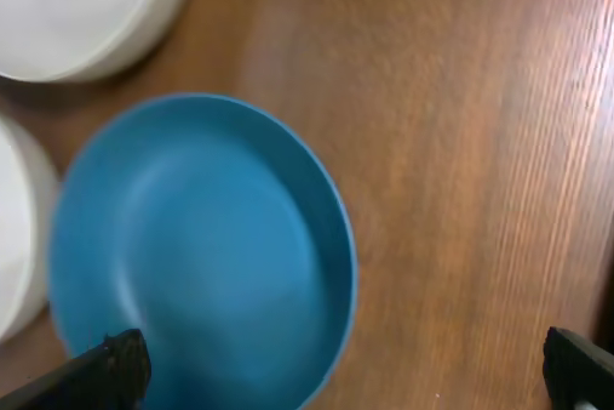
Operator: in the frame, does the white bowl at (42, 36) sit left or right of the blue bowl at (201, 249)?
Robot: left
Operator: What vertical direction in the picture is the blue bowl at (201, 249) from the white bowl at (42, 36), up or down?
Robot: down
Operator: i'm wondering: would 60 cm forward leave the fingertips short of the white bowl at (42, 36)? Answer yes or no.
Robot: no
